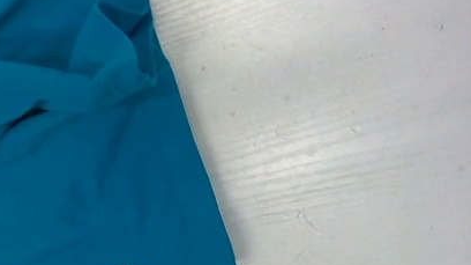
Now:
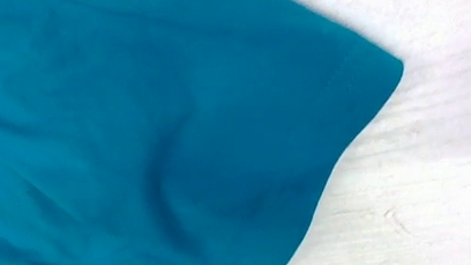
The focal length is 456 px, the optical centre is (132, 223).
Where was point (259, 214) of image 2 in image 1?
[204, 218]
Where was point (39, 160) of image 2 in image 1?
[34, 179]
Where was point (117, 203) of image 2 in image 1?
[94, 212]
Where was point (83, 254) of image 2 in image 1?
[67, 256]
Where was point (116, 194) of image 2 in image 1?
[93, 205]
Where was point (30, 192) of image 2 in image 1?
[25, 205]
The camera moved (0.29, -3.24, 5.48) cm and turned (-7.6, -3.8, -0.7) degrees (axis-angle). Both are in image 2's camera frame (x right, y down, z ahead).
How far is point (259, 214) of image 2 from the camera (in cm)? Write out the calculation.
Same point in image 1: (204, 218)
Lens distortion: small
Without the rotation = (204, 218) rotated by (7.6, 3.8, 0.7) degrees = (237, 158)
Shift in y = 158 - 214 = -56 px
Pixels from centre = 158 - 223 = -65 px
Depth = (focal length * move down - pixels from centre * move ahead) / shift = (456 * (-3.24) - (-65) * 5.48) / (-56) = (-1477.44 - (-356.2)) / (-56) = -1121.24 / (-56) = 20.0 cm
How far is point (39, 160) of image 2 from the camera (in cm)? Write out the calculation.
Same point in image 1: (34, 179)
Lens distortion: small
Without the rotation = (34, 179) rotated by (7.6, 3.8, 0.7) degrees = (64, 117)
Shift in y = 117 - 160 = -43 px
Pixels from centre = 117 - 223 = -106 px
Depth = (focal length * move down - pixels from centre * move ahead) / shift = (456 * (-3.24) - (-106) * 5.48) / (-43) = (-1477.44 - (-580.88)) / (-43) = -896.56 / (-43) = 20.9 cm
